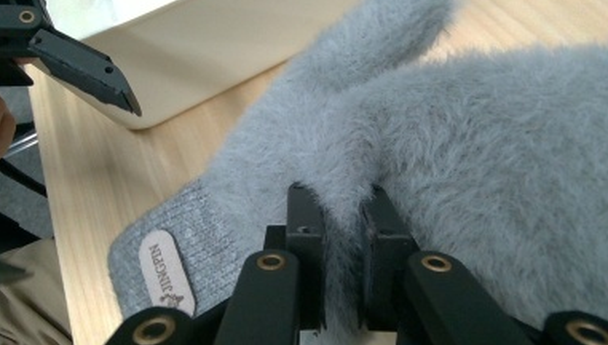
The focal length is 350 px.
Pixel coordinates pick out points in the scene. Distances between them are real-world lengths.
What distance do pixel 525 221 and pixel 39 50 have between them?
0.568 feet

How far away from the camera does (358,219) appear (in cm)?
8.2

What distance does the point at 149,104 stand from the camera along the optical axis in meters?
0.237

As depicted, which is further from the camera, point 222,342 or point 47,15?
point 47,15

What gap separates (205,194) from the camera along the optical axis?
0.115 meters

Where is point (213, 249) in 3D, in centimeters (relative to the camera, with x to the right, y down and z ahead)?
(-2.7, 2.3, 10.3)

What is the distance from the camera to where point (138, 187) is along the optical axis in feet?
0.814

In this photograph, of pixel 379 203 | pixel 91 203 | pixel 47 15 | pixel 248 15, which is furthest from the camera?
pixel 91 203

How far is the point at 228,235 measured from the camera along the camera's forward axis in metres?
0.103

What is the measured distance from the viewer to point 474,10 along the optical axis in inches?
10.49

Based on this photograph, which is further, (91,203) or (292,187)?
(91,203)

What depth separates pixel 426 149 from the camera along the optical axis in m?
0.090

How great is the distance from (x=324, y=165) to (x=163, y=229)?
62 mm

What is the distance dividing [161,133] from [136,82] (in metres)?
0.057

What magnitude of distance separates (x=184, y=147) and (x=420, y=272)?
22.4 centimetres

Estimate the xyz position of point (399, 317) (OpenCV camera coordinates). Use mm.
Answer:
(20, 30, 71)

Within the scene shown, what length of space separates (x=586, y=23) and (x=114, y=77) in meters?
0.301

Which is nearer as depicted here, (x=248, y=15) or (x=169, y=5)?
(x=169, y=5)

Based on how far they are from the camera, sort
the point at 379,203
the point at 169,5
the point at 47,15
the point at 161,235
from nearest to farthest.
the point at 379,203 → the point at 161,235 → the point at 47,15 → the point at 169,5

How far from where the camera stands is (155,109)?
0.244 m

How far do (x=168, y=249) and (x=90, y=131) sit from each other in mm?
218

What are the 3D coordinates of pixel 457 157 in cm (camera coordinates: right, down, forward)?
(3.9, -0.4, 9.0)

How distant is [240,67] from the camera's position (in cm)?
24.7
